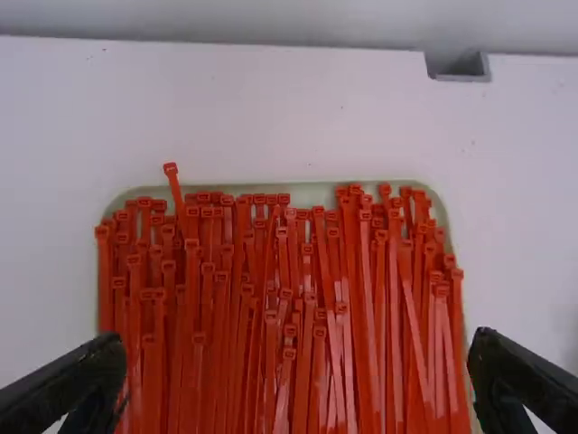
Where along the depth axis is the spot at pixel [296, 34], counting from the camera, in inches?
12.7
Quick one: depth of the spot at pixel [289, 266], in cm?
26.2
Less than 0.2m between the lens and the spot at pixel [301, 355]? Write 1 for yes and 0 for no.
0
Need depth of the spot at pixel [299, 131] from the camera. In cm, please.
29.3
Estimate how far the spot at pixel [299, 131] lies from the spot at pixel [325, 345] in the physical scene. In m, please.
0.169
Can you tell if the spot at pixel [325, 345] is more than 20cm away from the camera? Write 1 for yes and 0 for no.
1
